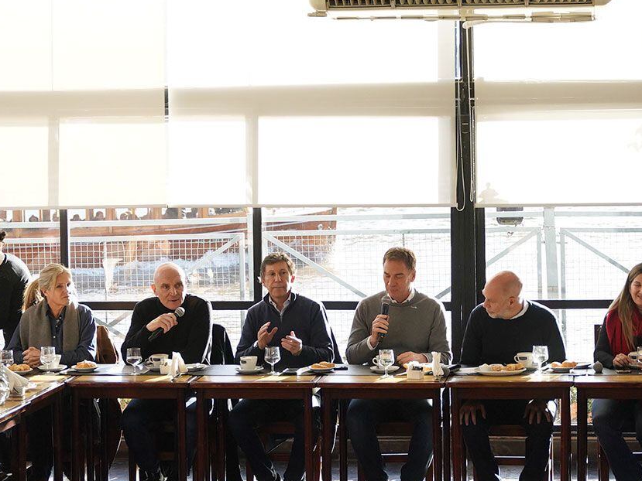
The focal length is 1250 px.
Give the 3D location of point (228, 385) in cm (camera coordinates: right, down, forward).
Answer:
(-44, 69, 608)

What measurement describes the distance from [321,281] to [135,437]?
1775 mm

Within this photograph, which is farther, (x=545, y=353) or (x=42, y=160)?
(x=42, y=160)

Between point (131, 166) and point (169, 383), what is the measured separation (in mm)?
1961

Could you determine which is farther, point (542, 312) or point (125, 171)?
point (125, 171)

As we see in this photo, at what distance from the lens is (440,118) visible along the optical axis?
290 inches

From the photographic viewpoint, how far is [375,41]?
7.40 meters

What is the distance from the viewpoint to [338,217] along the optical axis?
772 cm

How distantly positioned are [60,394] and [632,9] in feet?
12.4

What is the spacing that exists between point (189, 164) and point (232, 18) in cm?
91

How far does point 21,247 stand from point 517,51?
11.0ft

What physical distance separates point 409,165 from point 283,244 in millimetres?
988

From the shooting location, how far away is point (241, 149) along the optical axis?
24.8 ft

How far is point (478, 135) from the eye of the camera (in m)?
7.35

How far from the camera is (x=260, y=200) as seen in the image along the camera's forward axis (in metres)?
7.55

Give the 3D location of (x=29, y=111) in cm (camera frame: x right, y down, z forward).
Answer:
(-175, -78, 777)

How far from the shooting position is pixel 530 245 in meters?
7.51

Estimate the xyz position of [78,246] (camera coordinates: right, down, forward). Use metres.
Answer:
(-1.51, 0.03, 8.02)

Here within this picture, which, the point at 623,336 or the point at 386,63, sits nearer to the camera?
the point at 623,336

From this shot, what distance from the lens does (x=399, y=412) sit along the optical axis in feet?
21.2

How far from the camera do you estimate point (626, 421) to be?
20.2 feet
